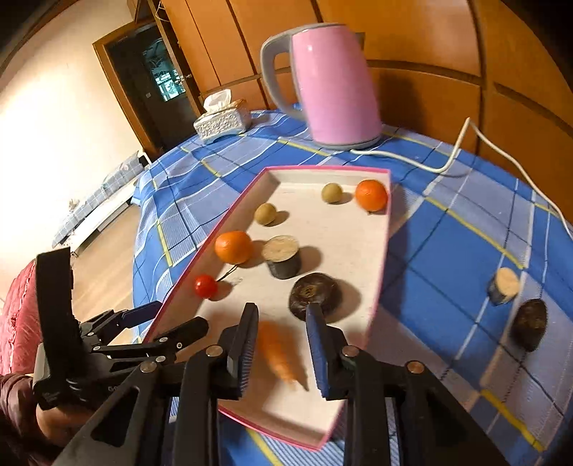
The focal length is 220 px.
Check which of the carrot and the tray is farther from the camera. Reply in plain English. The tray is the farther one.
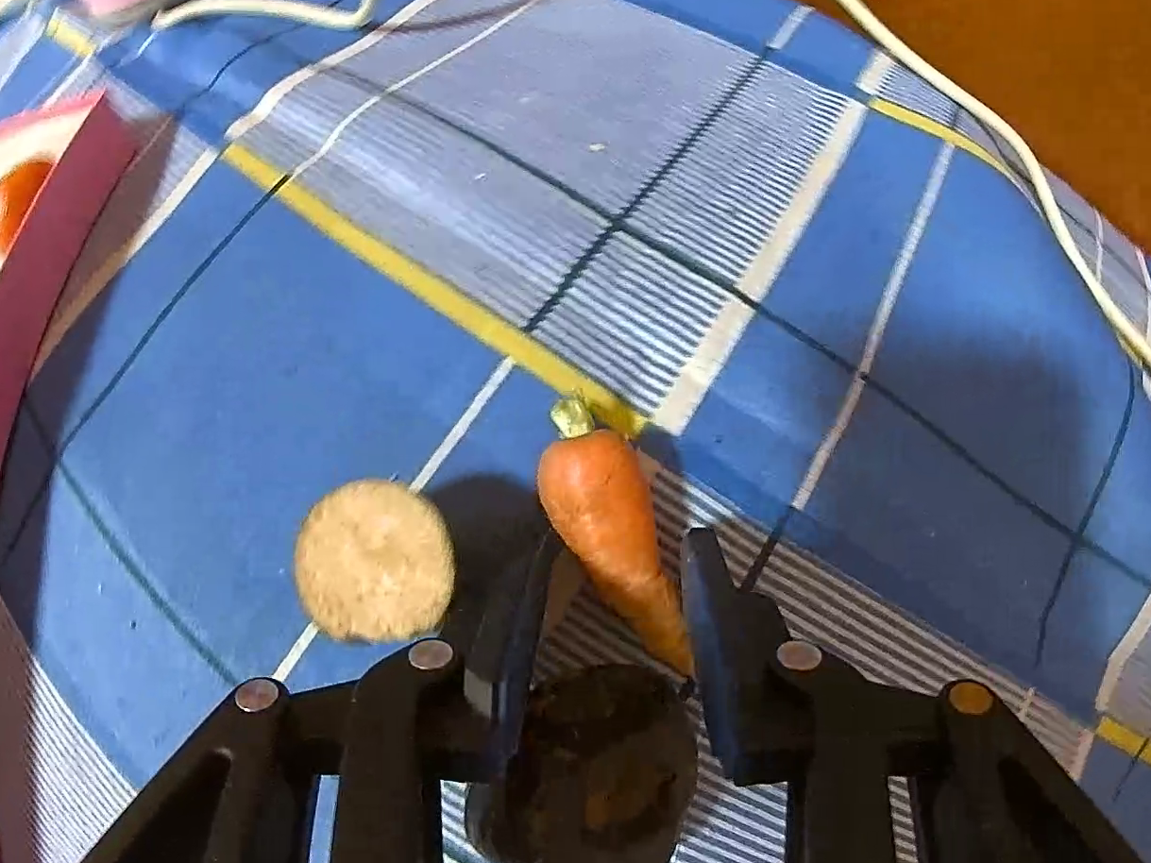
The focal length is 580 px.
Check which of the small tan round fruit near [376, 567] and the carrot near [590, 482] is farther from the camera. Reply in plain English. The carrot is the farther one.
